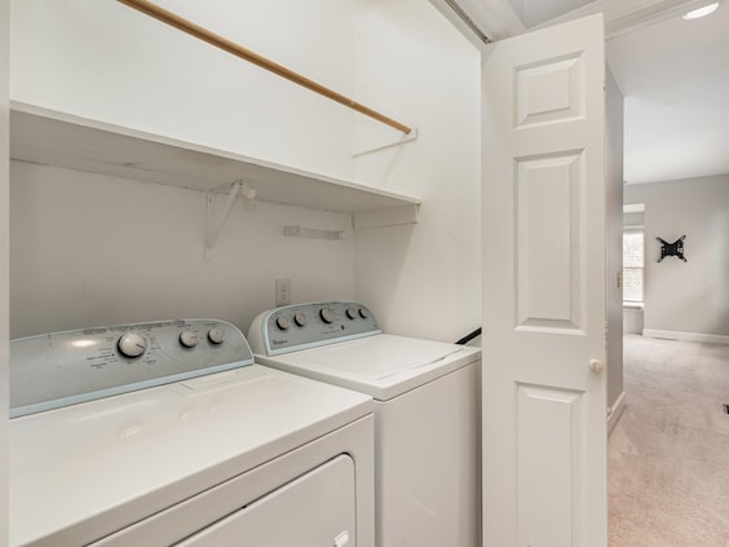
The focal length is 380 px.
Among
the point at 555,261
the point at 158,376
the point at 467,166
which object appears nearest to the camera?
the point at 158,376

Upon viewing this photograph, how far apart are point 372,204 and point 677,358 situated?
5363mm

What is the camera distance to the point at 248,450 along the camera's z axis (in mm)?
705

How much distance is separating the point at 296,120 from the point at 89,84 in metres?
0.87

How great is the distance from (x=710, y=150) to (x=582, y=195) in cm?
505

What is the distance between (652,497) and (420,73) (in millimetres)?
2555

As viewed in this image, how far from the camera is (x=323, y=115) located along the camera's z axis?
2013 millimetres

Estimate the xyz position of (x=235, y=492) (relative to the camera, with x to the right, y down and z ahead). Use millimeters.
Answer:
(-231, 391, 683)

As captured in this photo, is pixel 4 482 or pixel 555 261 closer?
pixel 4 482

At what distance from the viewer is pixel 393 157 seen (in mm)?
2004

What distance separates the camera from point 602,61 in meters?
1.21

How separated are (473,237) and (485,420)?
77 cm

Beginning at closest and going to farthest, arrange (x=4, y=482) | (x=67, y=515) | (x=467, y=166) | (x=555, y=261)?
(x=4, y=482) → (x=67, y=515) → (x=555, y=261) → (x=467, y=166)

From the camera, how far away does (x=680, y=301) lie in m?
6.29

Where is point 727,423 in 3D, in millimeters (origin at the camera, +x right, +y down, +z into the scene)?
(2837, 1174, 2998)

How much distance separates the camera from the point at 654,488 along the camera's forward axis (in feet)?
7.06

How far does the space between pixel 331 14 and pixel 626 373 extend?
15.6ft

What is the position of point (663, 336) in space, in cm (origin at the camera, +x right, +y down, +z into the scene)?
(504, 107, 645)

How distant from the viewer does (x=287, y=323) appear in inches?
59.9

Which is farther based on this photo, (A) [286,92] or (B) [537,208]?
(A) [286,92]

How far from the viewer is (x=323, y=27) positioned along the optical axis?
2.03 m

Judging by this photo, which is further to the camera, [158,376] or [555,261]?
[555,261]

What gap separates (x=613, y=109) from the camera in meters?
2.90
